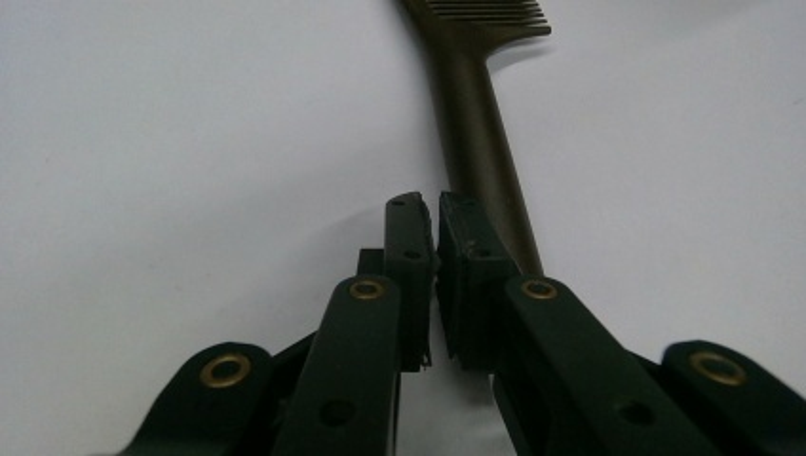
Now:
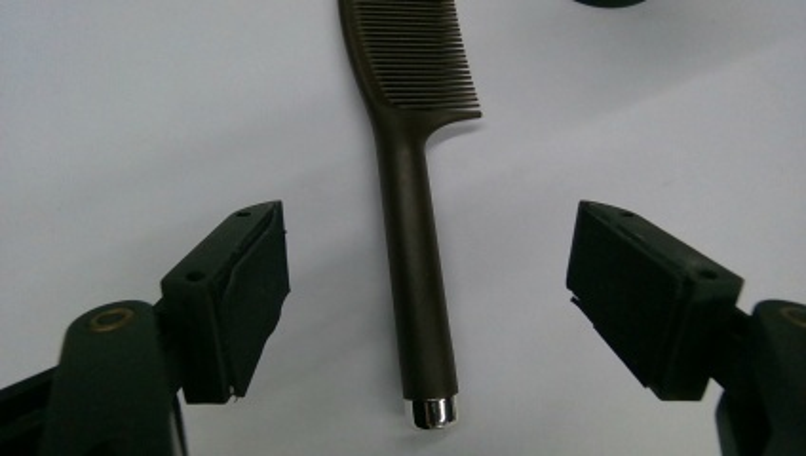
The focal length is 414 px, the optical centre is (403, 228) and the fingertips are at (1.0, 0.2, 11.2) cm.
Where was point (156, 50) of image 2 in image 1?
out of view
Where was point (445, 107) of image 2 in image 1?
[507, 22]
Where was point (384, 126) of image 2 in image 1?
[437, 40]
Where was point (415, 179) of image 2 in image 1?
[478, 90]
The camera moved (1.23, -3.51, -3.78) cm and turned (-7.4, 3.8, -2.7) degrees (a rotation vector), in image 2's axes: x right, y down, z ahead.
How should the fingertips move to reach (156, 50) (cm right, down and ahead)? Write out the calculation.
Same point in image 1: out of view, so can't triangulate
Estimated depth ~ 16.6 cm
Right of the camera = (x - centre x) * depth / focal length = (156 - 403) * 16.6 / 414 = -9.9 cm
Down from the camera = (y - centre y) * depth / focal length = (50 - 228) * 16.6 / 414 = -7.1 cm
From the fingertips = (right, down, depth) - fingertips = (-9.9, -7.1, 16.6) - (1.0, 0.2, 11.2) = (-10.9, -7.3, 5.4) cm
Between the fingers? no
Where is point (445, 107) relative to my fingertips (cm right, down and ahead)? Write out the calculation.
Same point in image 1: (507, 22)
Lens distortion: small
Without the rotation = (507, 22) rotated by (7.4, -3.8, 2.7) degrees = (496, -41)
Parallax in y = -41 - 107 = -148 px
Pixels from centre = -41 - 228 = -269 px
Depth = (focal length * move down - pixels from centre * move ahead) / parallax = (414 * (-3.51) - (-269) * (-3.78)) / (-148) = (-1453.14 - 1016.82) / (-148) = -2469.96 / (-148) = 16.7 cm
Right of the camera = (x - centre x) * depth / focal length = (445 - 403) * 16.7 / 414 = 1.7 cm
Down from the camera = (y - centre y) * depth / focal length = (107 - 228) * 16.7 / 414 = -4.9 cm
From the fingertips = (right, down, depth) - fingertips = (1.7, -4.9, 16.7) - (1.0, 0.2, 11.2) = (0.7, -5.1, 5.5) cm
Between the fingers? no
